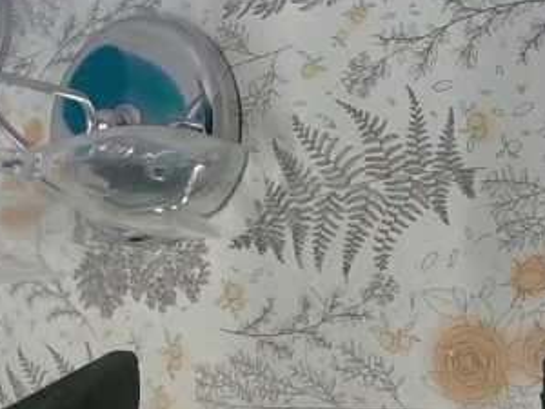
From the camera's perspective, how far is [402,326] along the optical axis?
1.242 feet

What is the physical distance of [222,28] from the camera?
456 millimetres

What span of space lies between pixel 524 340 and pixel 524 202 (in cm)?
6.9

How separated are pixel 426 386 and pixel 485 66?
0.557 ft

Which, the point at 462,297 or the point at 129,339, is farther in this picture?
the point at 129,339

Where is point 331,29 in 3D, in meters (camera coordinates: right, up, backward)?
(0.034, 0.098, -0.414)

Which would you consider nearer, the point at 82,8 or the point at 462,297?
the point at 462,297

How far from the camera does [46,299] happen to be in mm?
533

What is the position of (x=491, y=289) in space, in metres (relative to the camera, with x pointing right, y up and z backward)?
(0.112, -0.043, -0.353)

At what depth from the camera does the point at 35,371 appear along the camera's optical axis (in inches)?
21.14

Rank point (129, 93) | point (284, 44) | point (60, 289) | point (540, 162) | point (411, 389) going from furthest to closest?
1. point (60, 289)
2. point (129, 93)
3. point (284, 44)
4. point (411, 389)
5. point (540, 162)

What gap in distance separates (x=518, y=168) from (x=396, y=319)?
0.103 meters

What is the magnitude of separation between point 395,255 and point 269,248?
0.268 ft

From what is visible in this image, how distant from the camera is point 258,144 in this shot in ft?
1.434

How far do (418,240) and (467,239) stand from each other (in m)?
0.027

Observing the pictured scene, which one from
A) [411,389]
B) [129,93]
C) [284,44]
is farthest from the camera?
[129,93]

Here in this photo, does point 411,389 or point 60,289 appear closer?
point 411,389

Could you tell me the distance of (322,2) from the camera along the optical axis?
41.8 cm

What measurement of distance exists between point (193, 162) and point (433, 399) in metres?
0.196

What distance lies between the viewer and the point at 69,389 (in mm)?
119

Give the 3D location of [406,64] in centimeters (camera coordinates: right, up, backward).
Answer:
(7.2, 7.5, -38.7)

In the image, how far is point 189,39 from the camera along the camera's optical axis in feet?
1.483

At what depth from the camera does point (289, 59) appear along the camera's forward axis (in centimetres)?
42.8
